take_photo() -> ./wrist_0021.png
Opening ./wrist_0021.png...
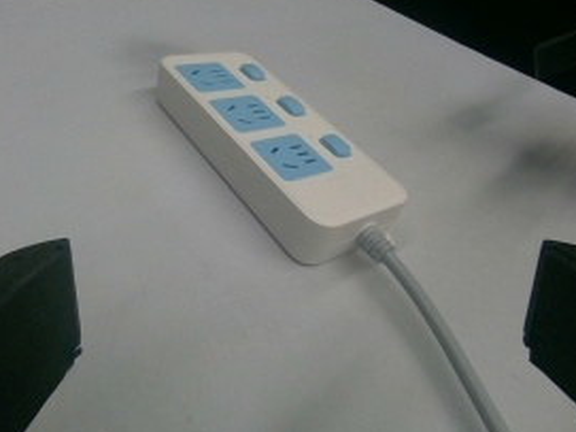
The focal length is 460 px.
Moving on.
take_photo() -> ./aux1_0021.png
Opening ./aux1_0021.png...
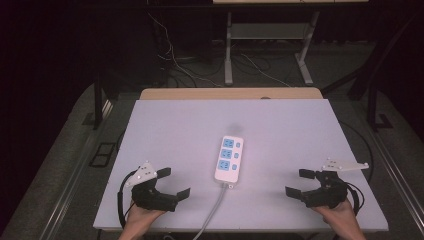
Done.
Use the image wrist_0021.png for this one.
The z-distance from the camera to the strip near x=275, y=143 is 24.8 centimeters.
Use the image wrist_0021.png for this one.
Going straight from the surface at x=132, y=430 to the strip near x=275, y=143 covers 15.4 centimeters.
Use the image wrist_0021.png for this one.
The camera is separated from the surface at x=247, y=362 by 18.1 centimeters.
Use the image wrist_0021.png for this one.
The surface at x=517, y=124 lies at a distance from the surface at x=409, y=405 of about 34.2 centimeters.
